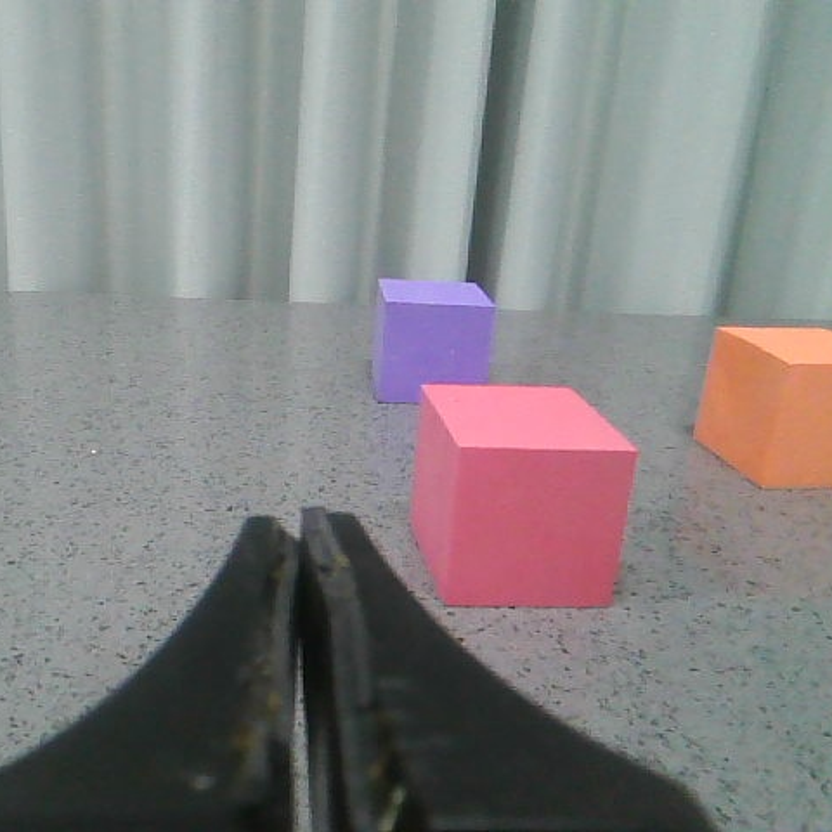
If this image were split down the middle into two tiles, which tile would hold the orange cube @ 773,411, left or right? Right
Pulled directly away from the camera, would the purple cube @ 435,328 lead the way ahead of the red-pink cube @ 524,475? Yes
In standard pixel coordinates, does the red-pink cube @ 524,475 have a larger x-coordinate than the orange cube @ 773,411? No
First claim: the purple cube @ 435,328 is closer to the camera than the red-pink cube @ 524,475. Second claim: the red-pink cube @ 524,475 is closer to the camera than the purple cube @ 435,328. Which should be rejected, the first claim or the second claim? The first claim
